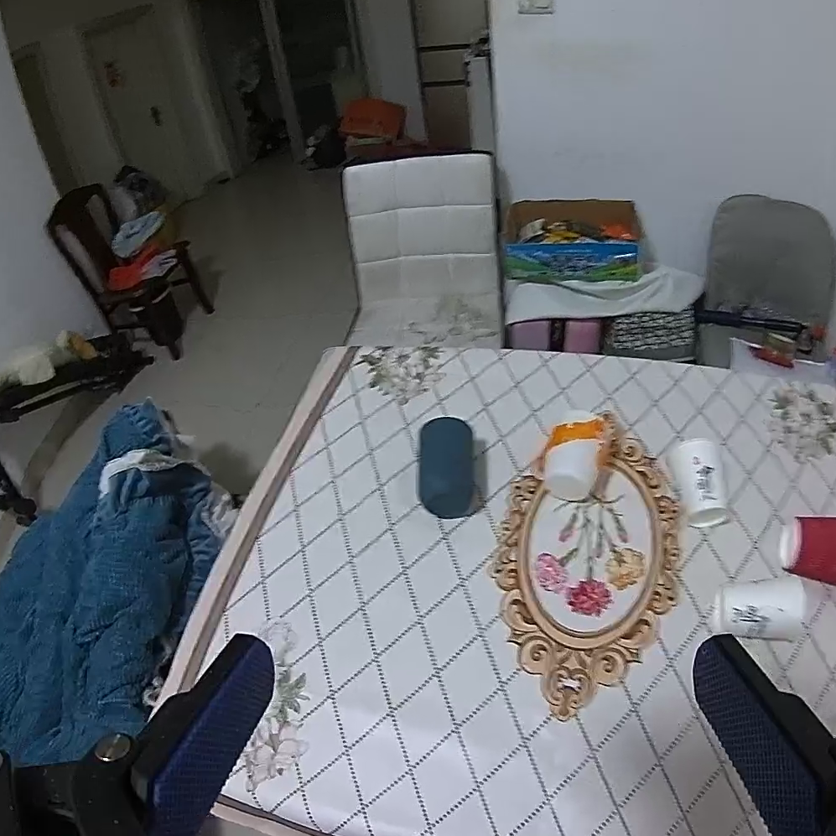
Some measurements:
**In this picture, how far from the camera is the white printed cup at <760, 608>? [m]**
0.468

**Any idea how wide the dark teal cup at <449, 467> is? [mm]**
70

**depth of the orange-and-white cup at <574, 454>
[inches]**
23.6

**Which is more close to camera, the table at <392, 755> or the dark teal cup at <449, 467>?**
table

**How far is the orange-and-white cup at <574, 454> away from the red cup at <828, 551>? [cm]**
33.0

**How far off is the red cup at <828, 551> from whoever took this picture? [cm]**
49.2

